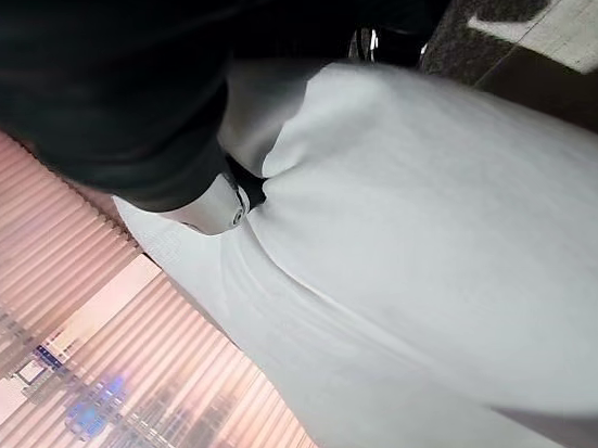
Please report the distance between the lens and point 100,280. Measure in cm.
103.5 cm
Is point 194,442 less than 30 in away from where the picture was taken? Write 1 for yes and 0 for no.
0
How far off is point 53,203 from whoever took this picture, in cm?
104.9 cm
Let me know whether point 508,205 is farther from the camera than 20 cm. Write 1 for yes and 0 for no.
0
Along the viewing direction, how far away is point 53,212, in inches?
40.9 in
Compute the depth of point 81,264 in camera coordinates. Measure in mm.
1025 mm
